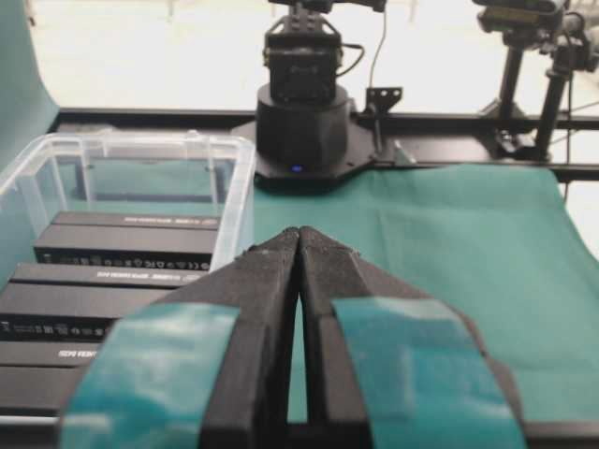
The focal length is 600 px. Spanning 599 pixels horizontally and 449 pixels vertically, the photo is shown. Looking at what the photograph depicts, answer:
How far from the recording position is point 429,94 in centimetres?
254.9

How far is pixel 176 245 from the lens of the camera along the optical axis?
18.38 inches

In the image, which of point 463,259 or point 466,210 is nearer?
point 463,259

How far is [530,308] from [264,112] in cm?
69.2

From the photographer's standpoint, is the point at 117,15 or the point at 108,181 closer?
the point at 108,181

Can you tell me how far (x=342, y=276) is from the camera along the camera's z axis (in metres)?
0.09

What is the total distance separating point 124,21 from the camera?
3.82 m

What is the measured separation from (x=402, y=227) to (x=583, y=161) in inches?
13.34

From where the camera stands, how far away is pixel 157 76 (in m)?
2.98

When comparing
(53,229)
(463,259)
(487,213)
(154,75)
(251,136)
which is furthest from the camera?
(154,75)

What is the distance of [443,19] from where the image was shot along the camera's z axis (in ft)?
12.09

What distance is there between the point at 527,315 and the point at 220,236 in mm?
305

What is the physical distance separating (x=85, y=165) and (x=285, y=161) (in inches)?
12.35

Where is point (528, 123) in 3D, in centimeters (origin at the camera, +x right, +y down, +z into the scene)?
(37.3, -15.2, 93.1)

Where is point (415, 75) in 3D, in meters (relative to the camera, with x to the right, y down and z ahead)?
(0.579, -0.670, 2.753)

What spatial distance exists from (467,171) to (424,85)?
1968mm

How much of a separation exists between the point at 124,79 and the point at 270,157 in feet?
7.80

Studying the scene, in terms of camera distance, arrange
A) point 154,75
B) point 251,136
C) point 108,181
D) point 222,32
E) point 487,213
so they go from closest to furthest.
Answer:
point 108,181 < point 487,213 < point 251,136 < point 154,75 < point 222,32

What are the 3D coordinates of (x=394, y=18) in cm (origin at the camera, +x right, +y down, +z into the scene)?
(63.4, -122.4, 360.5)

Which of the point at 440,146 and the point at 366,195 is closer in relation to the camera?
the point at 366,195

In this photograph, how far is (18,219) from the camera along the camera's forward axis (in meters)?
0.46

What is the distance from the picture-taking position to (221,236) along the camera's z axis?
39.1cm

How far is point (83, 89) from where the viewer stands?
2816 mm
